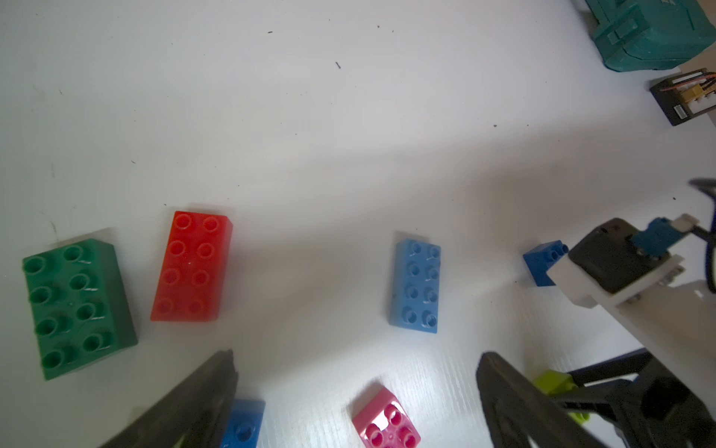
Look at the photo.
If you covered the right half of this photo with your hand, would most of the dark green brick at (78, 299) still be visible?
yes
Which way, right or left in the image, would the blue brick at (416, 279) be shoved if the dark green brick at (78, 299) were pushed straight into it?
right
